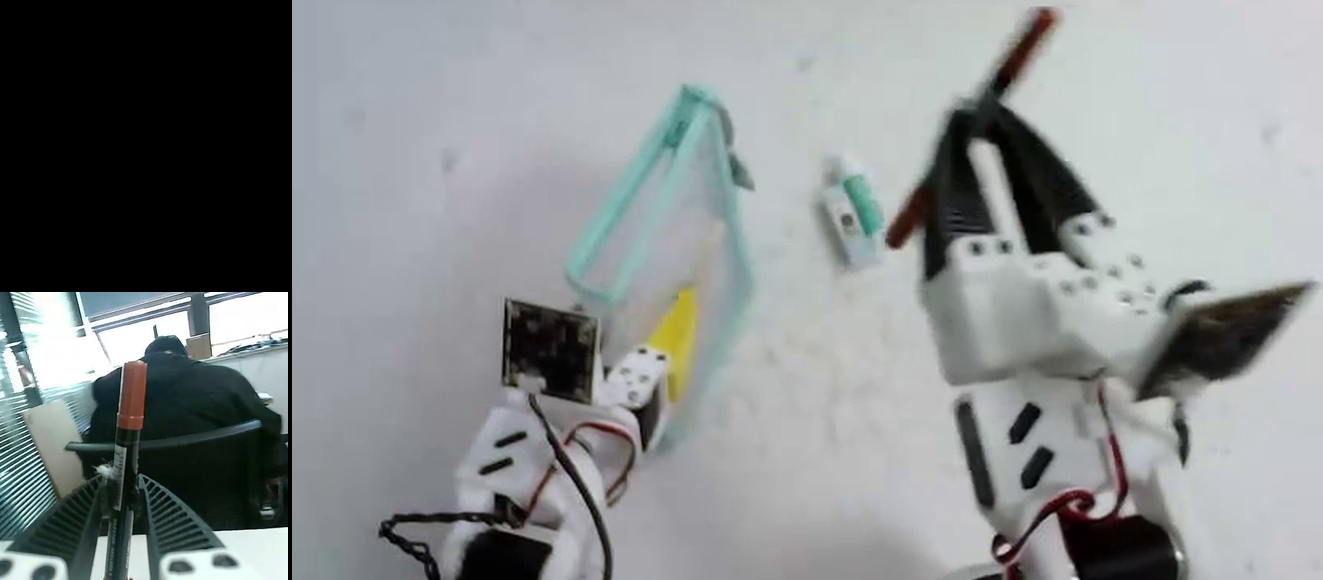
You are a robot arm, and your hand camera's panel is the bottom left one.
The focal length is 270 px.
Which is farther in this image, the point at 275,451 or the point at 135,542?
the point at 275,451

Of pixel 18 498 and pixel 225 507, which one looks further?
pixel 18 498

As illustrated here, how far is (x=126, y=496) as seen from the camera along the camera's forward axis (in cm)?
12.9

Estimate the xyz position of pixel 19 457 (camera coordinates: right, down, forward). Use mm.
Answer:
(-530, 93, 1140)

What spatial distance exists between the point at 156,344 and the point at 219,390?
0.30m

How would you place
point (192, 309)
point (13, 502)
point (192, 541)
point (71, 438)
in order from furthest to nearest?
point (192, 309) > point (71, 438) > point (13, 502) > point (192, 541)

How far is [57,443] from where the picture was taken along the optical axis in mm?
1271

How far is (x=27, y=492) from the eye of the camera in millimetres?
1152

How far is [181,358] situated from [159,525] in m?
0.76

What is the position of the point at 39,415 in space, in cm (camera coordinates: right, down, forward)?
(-46.3, -9.2, 118.6)

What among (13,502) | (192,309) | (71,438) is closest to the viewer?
(13,502)

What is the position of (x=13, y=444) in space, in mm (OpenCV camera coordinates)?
(-545, 36, 1116)

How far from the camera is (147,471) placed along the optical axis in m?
0.66

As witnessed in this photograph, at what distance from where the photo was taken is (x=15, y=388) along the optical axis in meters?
1.17

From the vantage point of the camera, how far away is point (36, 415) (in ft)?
3.81

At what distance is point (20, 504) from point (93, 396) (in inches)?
23.09

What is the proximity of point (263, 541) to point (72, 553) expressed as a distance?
19.62 inches

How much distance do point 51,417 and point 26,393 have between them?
154 mm

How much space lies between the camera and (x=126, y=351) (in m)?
2.12

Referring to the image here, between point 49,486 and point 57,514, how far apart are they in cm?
127.8

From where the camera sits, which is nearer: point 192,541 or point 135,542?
point 192,541

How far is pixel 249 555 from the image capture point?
46.5 cm

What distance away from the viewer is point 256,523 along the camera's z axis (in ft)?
2.48
